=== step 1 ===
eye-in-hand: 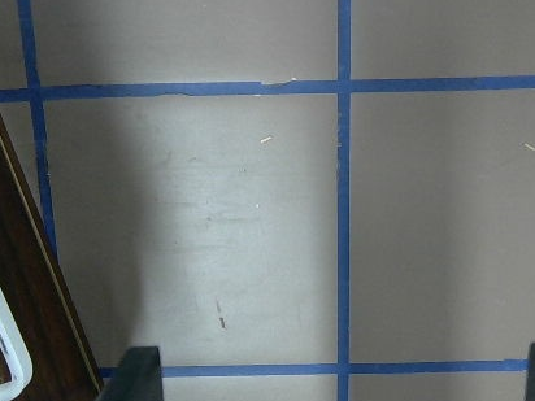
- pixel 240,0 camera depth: 45 centimeters
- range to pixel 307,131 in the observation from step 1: 47 centimeters
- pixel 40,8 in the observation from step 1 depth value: 46 centimeters
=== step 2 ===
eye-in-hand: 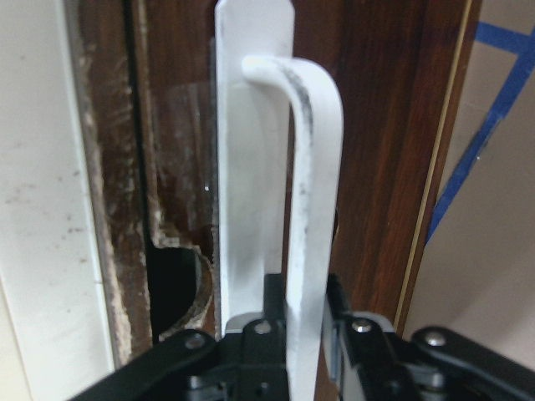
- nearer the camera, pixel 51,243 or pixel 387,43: pixel 51,243
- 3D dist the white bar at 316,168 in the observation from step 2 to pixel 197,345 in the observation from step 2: 6 centimeters
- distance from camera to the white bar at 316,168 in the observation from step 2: 11 centimeters
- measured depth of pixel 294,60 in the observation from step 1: 46 centimeters
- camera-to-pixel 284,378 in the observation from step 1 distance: 51 centimeters
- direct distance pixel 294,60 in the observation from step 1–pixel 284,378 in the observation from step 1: 26 centimeters
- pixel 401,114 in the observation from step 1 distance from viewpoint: 46 centimeters
